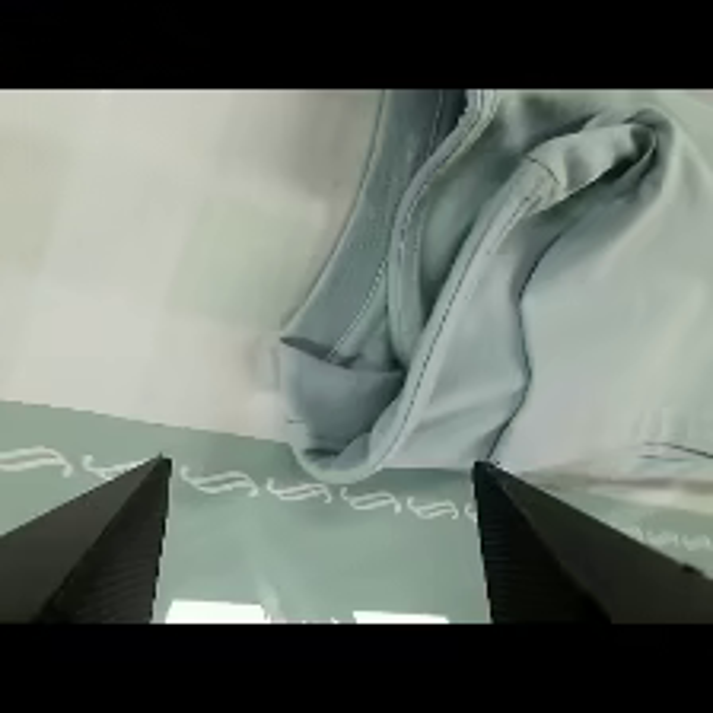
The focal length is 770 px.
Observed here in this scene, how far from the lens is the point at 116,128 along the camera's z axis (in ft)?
0.739

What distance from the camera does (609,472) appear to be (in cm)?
39.1

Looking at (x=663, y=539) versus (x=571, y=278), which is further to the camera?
(x=663, y=539)

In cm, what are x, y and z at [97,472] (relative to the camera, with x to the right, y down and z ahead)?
(-8.0, 3.5, 25.9)

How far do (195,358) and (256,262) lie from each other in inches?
1.52

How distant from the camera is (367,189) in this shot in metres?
0.268

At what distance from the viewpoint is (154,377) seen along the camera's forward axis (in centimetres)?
25.7

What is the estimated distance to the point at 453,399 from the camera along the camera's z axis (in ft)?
0.976

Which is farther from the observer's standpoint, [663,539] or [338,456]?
[663,539]

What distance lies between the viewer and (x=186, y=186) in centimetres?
24.1

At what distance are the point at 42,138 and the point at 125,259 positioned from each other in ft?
0.139

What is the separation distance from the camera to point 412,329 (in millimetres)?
284

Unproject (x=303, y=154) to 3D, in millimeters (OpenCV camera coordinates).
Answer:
(-9, -72, 255)

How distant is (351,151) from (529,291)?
3.59 inches

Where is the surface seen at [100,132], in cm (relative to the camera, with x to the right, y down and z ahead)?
(-6.8, -6.9, 22.3)

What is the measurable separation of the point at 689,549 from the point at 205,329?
0.335 metres

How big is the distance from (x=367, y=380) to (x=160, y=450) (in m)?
0.079

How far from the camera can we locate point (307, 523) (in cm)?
30.8

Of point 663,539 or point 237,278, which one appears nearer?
point 237,278

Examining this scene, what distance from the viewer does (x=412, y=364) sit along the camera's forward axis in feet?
0.917

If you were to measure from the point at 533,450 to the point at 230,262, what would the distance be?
18.0 centimetres
